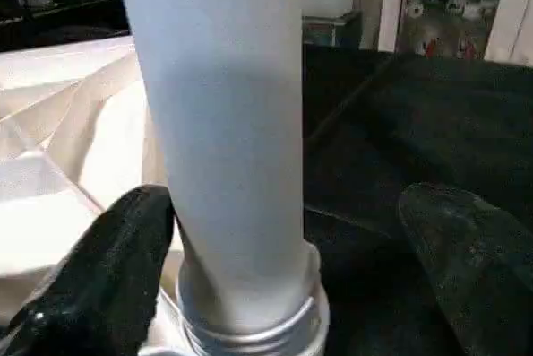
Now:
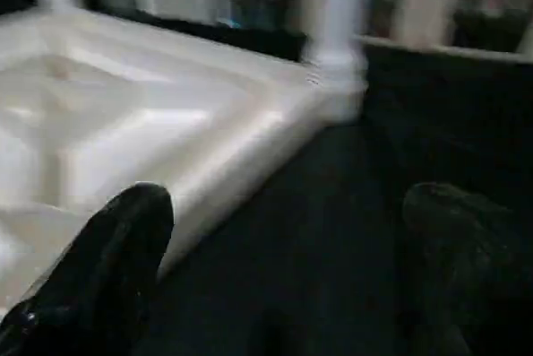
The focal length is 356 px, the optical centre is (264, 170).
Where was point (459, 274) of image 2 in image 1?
on the gripper
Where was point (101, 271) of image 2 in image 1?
on the gripper
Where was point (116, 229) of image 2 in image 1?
on the gripper
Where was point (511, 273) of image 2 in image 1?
on the gripper
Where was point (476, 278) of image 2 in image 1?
on the gripper
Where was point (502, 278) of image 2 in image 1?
on the gripper
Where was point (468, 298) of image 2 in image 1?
on the gripper
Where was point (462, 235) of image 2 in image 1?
on the gripper
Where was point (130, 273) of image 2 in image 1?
on the gripper
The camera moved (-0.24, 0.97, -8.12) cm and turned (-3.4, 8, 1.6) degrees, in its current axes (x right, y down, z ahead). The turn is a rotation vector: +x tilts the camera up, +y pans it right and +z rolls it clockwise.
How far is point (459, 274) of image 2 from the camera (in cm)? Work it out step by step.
In image 1: it moves with the camera, so can't triangulate
Depth by eye: about 7.3 cm
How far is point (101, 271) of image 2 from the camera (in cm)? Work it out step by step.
In image 1: it moves with the camera, so can't triangulate
Depth by eye: about 6.2 cm
